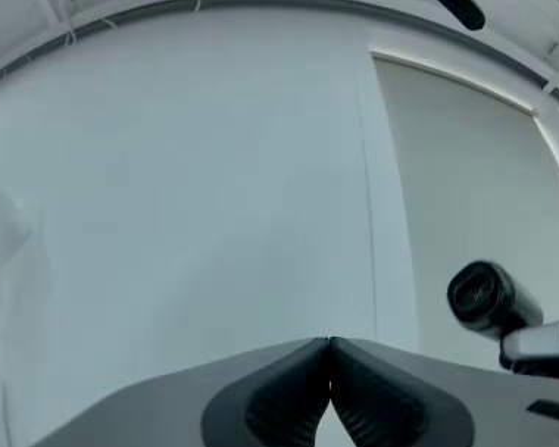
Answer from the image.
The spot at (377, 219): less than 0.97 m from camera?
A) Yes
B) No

A

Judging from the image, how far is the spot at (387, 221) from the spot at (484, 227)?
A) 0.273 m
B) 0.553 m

B

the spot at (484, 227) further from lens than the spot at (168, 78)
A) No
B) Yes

A

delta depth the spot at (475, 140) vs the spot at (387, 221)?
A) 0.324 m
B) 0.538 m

A

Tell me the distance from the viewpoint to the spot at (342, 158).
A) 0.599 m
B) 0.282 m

A

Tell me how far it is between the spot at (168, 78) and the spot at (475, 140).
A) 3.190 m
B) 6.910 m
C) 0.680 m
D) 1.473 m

D

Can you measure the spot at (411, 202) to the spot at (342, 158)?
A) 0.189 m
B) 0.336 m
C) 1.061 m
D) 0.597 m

B

